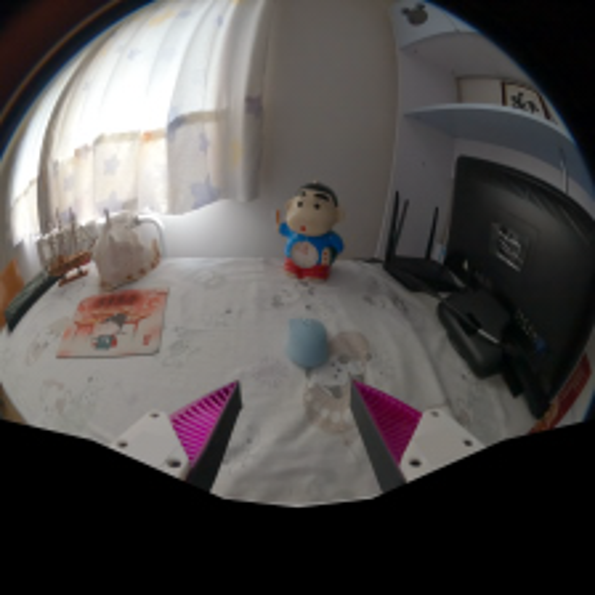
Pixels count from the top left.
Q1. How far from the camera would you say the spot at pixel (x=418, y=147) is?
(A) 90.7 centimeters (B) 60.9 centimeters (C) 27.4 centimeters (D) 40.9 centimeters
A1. B

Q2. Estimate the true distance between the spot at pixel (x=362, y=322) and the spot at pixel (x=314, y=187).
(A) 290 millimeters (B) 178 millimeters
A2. A

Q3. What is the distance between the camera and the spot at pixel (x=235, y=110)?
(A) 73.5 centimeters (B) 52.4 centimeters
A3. B

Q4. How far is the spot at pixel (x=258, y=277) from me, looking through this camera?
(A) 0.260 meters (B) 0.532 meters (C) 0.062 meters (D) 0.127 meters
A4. B

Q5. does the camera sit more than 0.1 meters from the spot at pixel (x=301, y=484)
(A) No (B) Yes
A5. B

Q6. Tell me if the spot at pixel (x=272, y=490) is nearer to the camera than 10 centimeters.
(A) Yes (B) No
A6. B

